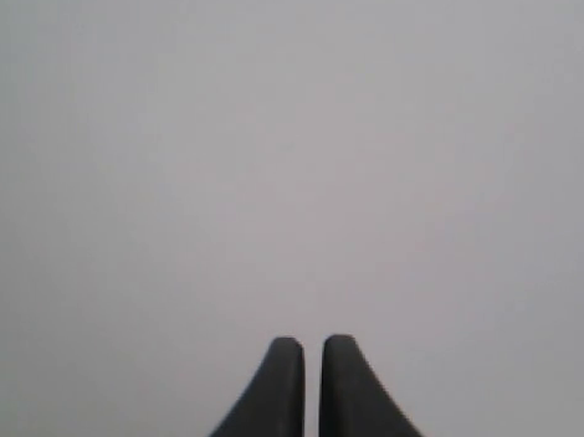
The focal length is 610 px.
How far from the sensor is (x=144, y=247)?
0.552 meters

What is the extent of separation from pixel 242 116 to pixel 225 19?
83 millimetres

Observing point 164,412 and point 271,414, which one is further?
point 164,412

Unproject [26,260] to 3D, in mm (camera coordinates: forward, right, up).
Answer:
(534, -226, -35)

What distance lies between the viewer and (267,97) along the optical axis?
55.0 cm

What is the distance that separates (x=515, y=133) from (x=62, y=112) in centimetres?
42.3

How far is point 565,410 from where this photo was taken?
0.687 m

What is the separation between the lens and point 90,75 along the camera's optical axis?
0.516 metres

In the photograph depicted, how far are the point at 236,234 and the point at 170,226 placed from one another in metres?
0.059

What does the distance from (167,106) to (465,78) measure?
0.283 meters

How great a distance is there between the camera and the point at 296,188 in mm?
571

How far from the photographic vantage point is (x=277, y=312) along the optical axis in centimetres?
59.0

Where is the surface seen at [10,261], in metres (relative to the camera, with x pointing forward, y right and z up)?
(0.531, -0.238, -0.036)

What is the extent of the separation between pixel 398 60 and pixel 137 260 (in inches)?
11.86

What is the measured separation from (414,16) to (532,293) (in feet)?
1.031

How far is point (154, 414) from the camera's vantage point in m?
0.586

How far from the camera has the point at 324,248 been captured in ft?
1.928

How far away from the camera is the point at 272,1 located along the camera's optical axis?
53.5cm

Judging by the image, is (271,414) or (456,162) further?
(456,162)

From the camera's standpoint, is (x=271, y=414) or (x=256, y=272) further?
(x=256, y=272)

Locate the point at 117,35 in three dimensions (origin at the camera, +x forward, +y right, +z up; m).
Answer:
(0.514, -0.144, 0.151)
